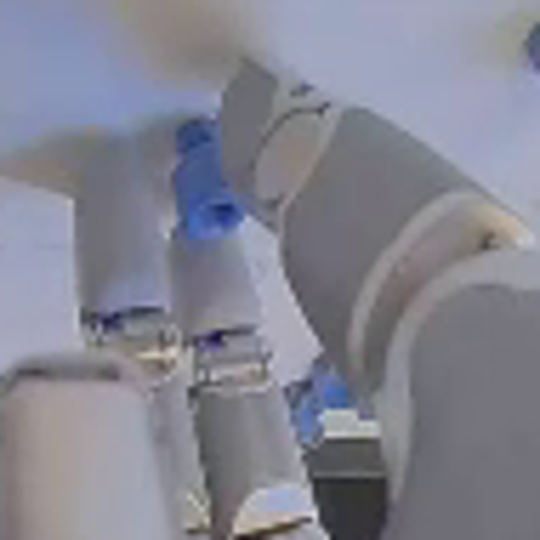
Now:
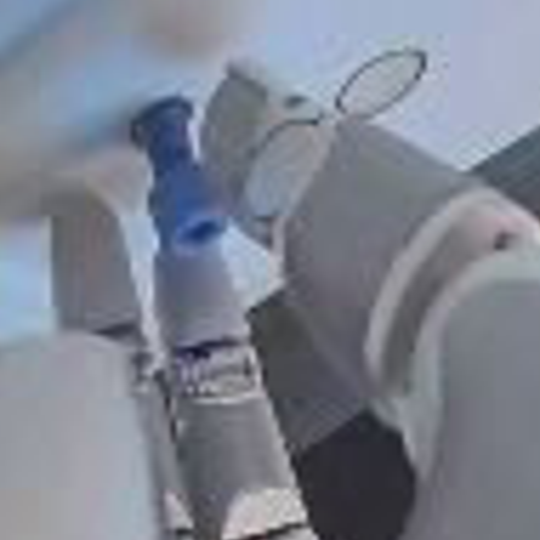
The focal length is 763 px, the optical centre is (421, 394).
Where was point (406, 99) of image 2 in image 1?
out of view
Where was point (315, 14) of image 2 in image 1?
out of view
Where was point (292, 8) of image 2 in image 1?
out of view
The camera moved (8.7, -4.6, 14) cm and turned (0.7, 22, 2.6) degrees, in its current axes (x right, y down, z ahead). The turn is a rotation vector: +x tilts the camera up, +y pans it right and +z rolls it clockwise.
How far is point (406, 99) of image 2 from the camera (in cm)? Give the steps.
Same point in image 1: out of view, so can't triangulate
Estimated depth: about 17.5 cm
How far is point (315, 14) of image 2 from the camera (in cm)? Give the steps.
Same point in image 1: out of view, so can't triangulate
Estimated depth: about 12.6 cm
